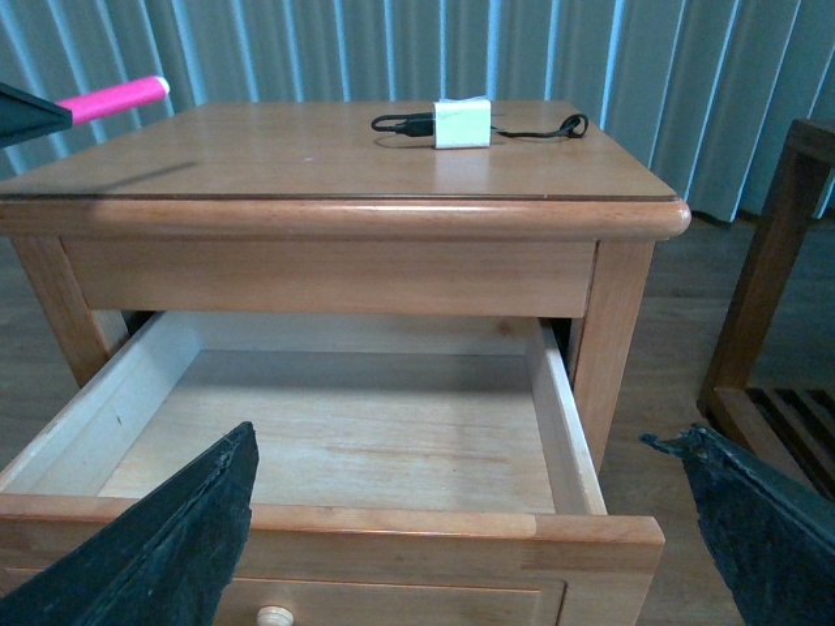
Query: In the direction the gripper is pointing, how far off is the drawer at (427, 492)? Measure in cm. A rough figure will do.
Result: 19 cm
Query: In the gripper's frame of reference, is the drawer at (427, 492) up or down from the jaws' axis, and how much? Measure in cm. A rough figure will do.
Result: down: 23 cm
